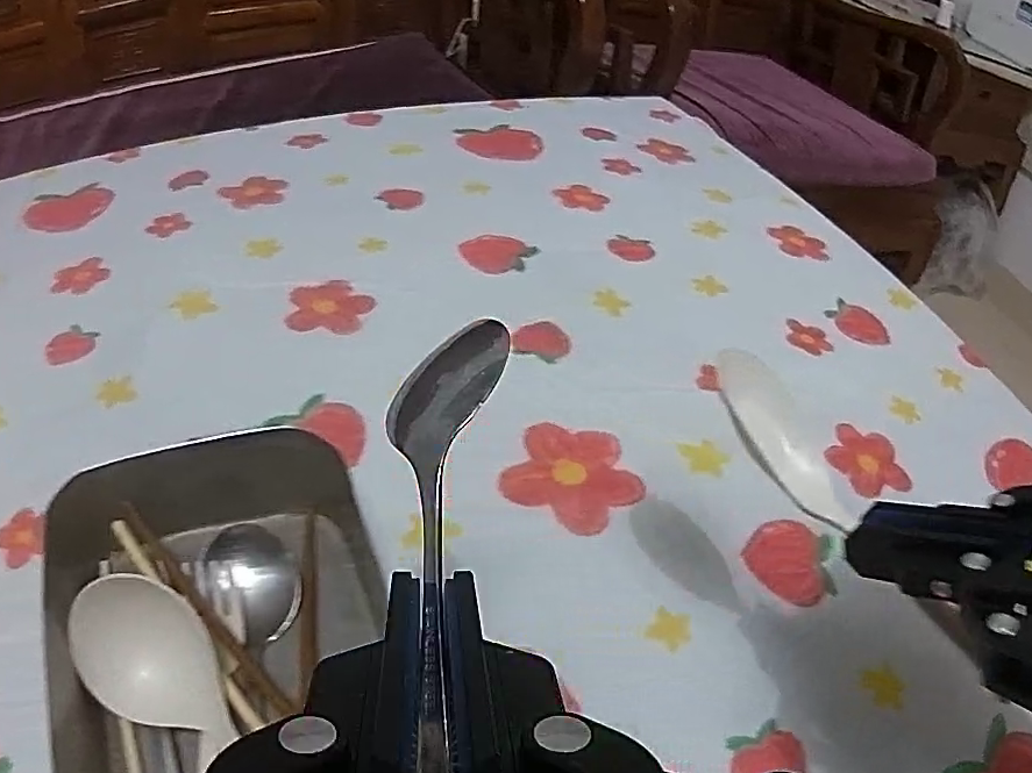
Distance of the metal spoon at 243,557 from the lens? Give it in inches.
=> Roughly 10.8 inches.
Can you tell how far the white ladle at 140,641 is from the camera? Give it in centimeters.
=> Roughly 23.4 centimeters.
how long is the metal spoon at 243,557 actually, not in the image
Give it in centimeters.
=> Roughly 4.8 centimeters.
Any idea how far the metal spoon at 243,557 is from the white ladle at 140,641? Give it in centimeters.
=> Roughly 5.6 centimeters.
